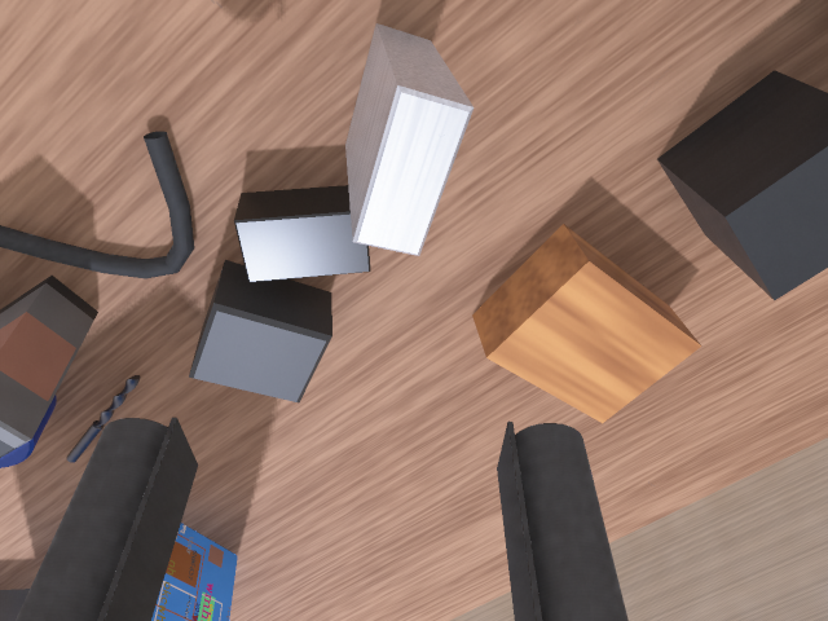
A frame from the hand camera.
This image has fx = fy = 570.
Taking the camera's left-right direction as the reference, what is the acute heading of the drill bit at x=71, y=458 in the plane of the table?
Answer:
48°.
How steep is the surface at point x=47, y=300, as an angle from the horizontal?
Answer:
90°.
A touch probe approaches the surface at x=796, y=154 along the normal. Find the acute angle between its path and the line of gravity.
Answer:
90°.
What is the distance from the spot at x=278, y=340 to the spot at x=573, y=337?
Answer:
0.09 metres.
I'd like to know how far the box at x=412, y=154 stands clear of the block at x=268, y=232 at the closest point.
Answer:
0.01 metres.
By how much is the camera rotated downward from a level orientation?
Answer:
52°.
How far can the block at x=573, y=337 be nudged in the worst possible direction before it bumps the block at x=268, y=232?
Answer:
0.05 metres.
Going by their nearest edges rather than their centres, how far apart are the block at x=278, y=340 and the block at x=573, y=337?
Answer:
0.05 metres.
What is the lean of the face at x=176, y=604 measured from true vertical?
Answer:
0°.
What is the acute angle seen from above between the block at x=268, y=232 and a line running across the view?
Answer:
1°.
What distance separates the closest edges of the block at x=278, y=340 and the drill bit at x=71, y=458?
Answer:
0.03 metres.
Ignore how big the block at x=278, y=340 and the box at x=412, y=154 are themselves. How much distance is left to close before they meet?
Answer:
0.05 metres.
